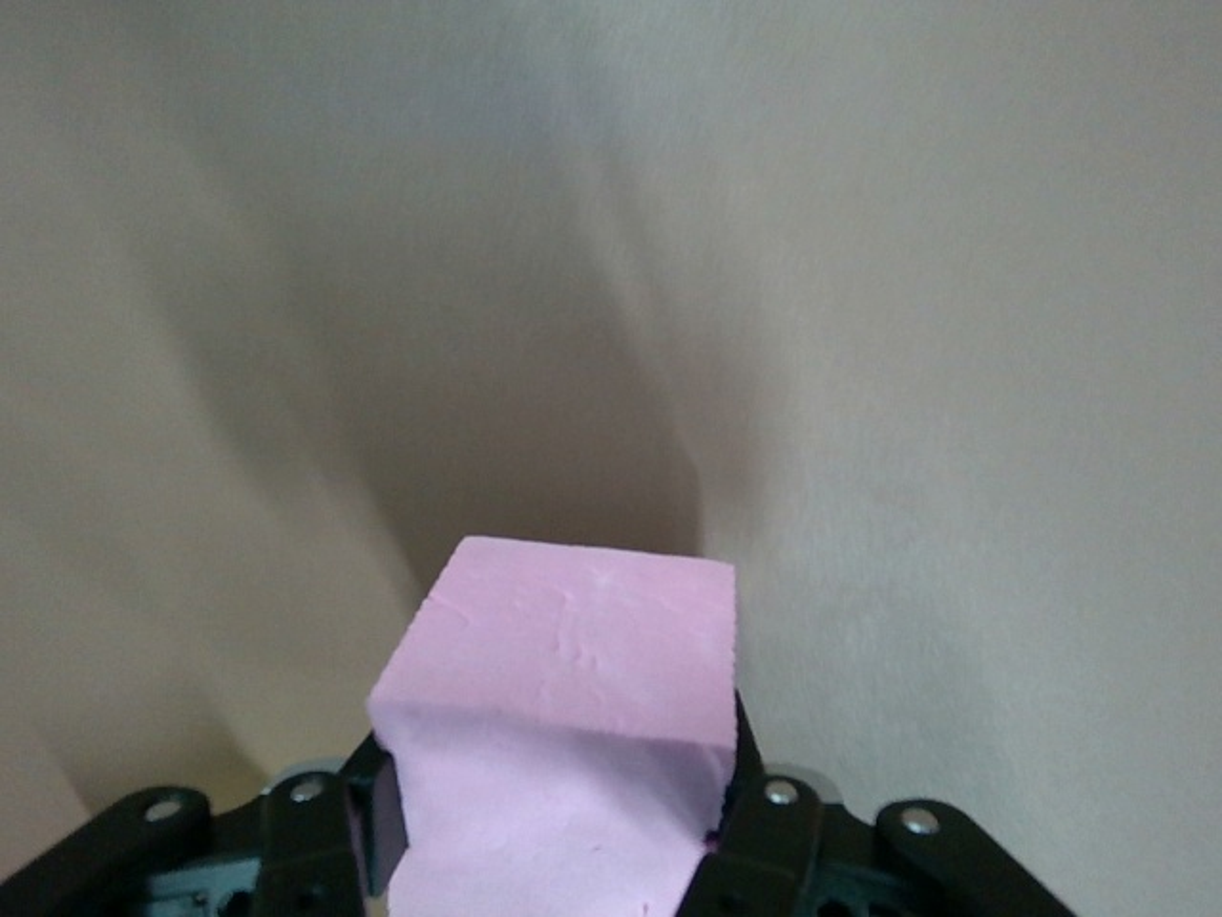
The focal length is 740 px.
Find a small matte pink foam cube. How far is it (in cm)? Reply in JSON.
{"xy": [554, 696], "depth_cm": 12.0}
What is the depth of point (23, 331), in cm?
19.2
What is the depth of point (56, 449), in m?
0.200
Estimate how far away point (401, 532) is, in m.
0.197
